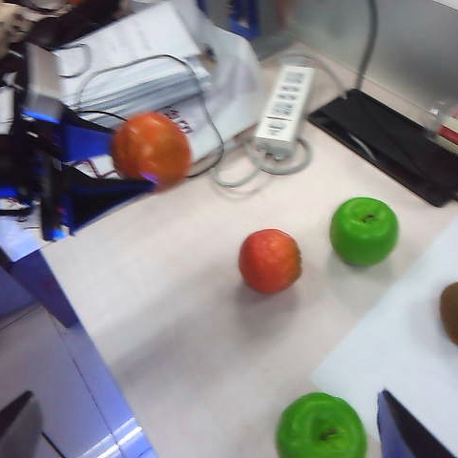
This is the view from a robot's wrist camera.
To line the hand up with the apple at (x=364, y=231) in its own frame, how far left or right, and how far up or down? right: 132 millimeters; down: 176 millimeters
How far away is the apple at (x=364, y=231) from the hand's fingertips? 417 millimeters
